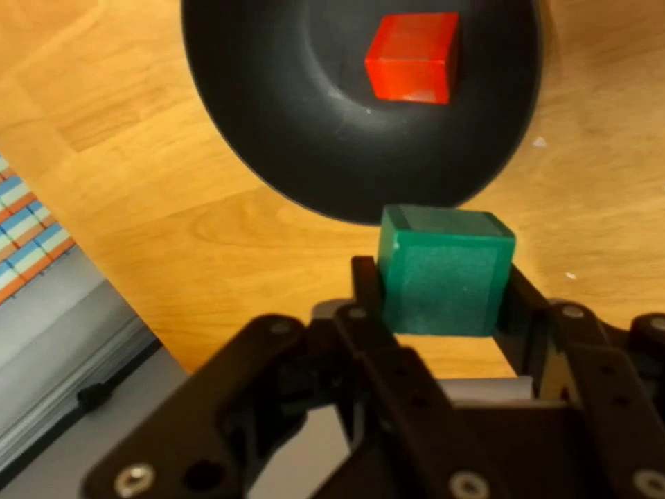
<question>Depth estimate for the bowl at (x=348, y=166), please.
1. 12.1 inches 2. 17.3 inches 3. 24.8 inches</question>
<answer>1.</answer>
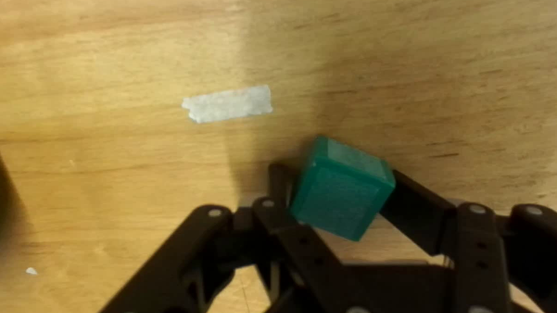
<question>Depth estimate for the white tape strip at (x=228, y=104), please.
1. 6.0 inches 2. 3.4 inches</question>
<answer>1.</answer>
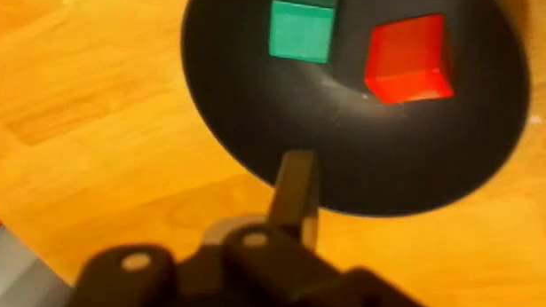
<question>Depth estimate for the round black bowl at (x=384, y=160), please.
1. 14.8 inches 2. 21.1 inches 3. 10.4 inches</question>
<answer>1.</answer>
